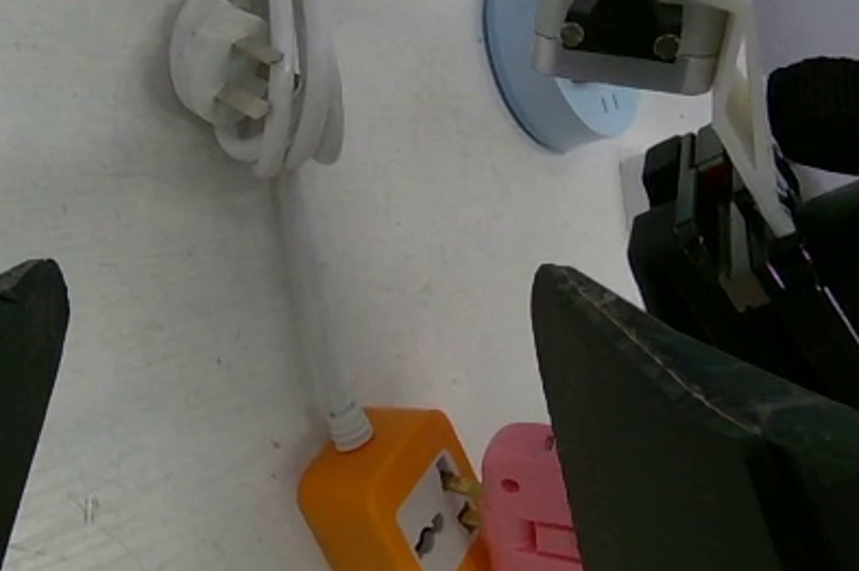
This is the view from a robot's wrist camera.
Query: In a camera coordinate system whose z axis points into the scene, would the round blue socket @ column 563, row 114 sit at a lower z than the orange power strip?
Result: No
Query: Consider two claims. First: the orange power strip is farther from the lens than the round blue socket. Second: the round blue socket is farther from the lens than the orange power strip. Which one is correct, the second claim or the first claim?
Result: The second claim
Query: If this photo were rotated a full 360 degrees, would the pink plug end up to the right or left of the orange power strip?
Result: Right
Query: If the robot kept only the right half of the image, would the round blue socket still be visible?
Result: Yes
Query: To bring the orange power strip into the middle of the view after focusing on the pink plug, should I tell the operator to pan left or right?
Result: Left
